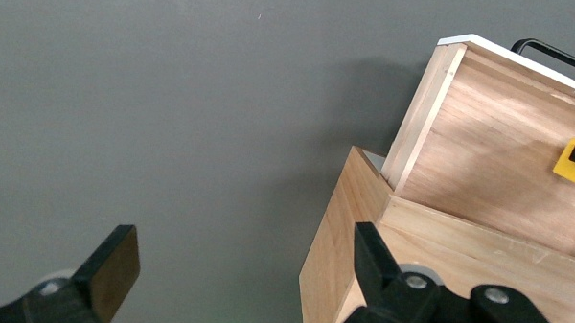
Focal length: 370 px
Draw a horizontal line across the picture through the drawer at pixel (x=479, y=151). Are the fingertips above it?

no

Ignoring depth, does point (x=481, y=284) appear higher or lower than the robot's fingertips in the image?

lower

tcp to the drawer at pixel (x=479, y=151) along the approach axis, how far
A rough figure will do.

0.33 metres

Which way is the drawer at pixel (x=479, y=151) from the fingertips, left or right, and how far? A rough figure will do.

0.29 metres to the right

